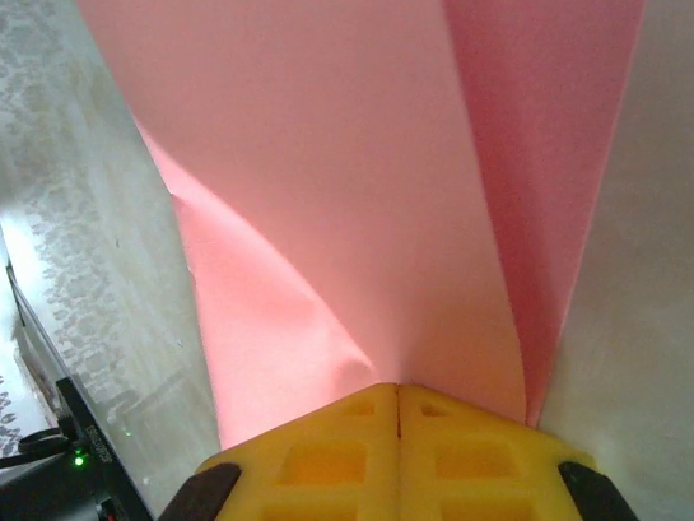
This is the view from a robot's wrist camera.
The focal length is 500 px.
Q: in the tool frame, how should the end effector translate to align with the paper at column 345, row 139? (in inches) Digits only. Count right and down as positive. [-0.4, -1.9]
